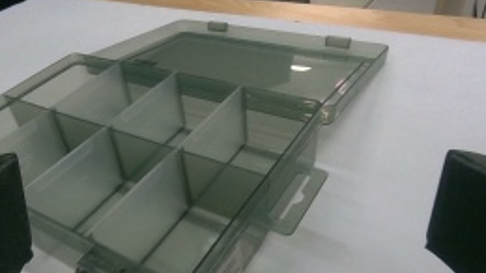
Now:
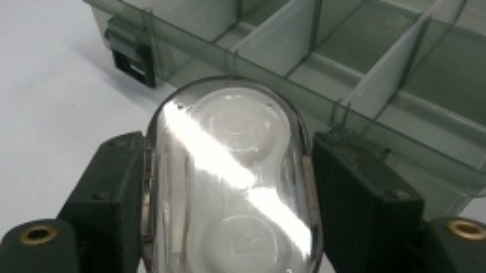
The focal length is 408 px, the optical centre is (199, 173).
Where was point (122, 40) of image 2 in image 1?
out of view
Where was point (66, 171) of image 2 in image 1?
out of view
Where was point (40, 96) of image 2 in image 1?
out of view
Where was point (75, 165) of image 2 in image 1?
out of view
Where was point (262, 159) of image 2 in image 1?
out of view
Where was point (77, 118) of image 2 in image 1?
out of view
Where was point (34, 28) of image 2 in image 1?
out of view
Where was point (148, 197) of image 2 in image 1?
out of view
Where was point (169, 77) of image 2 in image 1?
out of view
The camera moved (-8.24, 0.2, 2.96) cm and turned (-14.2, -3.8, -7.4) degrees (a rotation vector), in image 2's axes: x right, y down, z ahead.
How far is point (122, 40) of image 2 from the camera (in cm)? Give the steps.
In image 1: out of view, so can't triangulate
Estimated depth ≈ 19.0 cm
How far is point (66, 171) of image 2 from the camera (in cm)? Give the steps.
In image 1: out of view, so can't triangulate
Estimated depth ≈ 18.4 cm
